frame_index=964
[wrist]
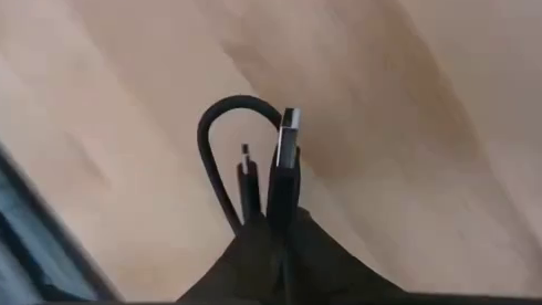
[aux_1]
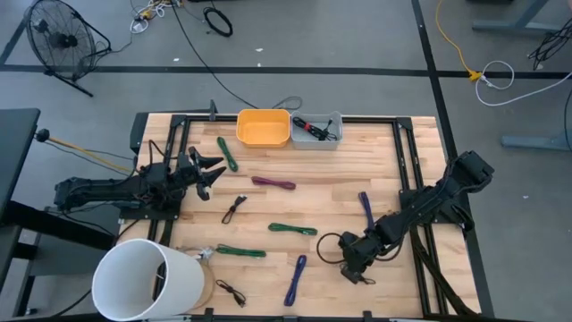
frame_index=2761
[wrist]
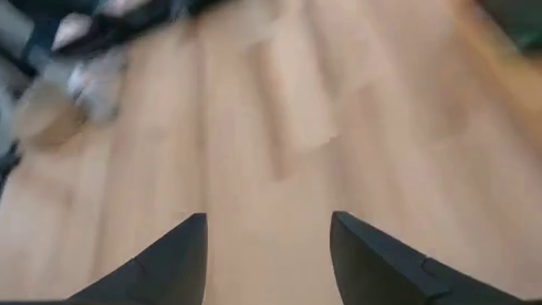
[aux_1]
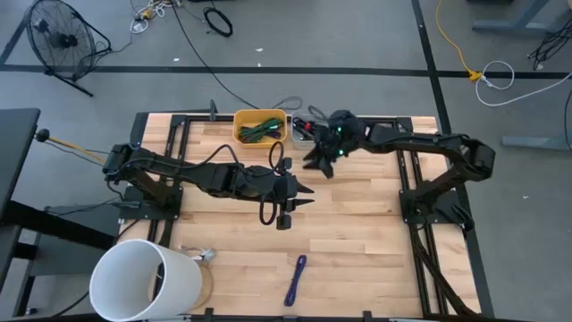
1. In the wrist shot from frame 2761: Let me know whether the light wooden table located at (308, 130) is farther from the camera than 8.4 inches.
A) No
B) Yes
B) Yes
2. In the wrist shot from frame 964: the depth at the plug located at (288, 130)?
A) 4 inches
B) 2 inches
A) 4 inches
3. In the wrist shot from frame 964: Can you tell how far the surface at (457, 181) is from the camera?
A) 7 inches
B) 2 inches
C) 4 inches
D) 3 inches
C) 4 inches
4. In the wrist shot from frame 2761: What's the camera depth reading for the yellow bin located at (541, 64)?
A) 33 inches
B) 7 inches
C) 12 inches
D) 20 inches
C) 12 inches
